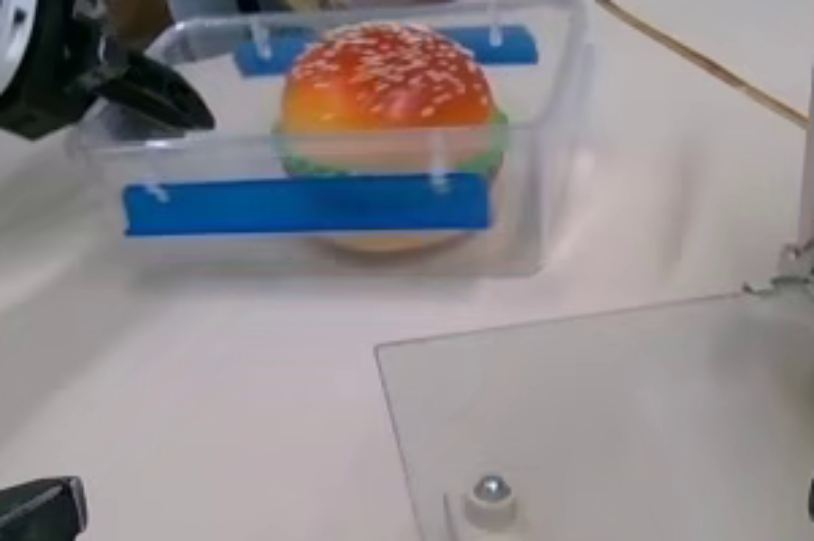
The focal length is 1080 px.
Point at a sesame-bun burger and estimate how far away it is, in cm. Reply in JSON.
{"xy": [371, 79], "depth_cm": 42.5}
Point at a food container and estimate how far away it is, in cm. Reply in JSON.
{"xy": [209, 201], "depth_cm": 41.6}
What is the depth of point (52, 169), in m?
0.559
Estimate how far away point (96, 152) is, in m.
0.412
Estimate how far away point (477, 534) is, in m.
0.279
